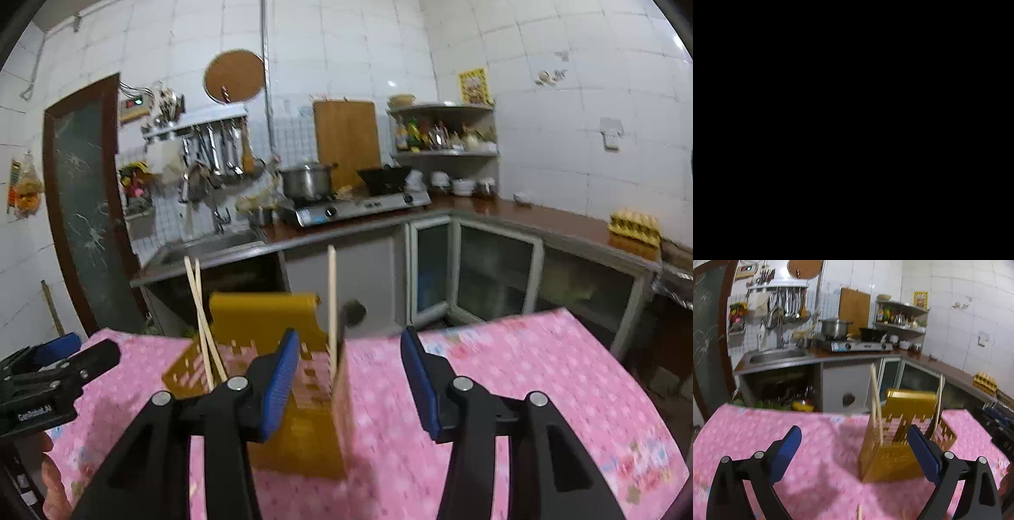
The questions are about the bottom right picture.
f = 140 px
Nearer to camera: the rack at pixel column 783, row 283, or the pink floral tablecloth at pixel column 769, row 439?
the pink floral tablecloth
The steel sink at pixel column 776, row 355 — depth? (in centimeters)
around 91.1 cm
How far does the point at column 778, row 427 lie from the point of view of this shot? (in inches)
around 12.2 in
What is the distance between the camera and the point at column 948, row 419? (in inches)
around 16.9 in
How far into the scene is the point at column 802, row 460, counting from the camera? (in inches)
around 9.6 in
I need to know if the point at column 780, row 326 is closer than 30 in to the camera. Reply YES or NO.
NO
